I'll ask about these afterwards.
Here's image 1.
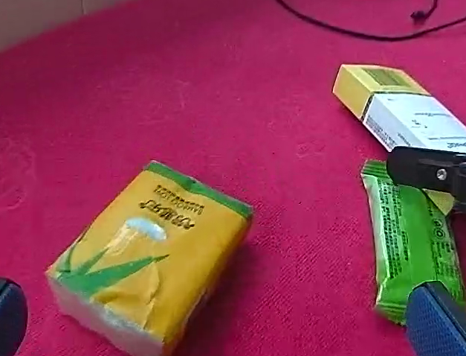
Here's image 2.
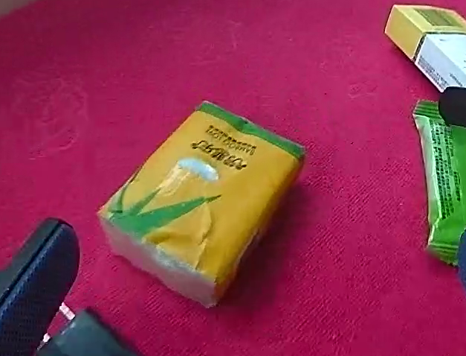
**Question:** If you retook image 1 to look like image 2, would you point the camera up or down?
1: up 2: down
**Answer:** 2

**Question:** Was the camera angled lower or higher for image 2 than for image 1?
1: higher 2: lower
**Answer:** 2

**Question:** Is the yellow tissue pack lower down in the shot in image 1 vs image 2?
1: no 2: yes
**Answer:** 2

